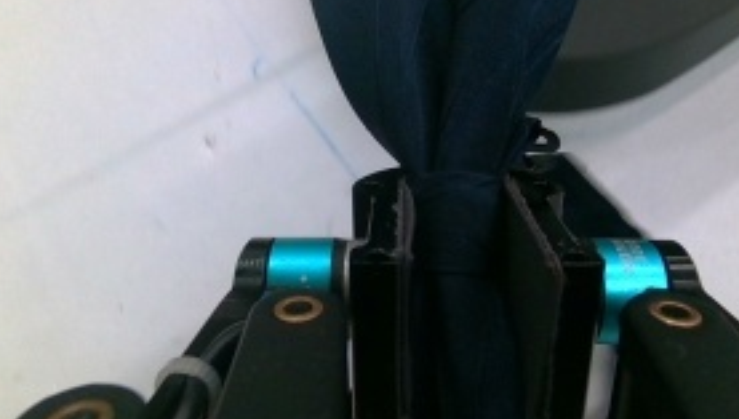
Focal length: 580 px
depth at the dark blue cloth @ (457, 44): 8 cm
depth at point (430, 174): 8 cm
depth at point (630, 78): 18 cm
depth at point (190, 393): 6 cm
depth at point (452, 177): 8 cm
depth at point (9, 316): 18 cm
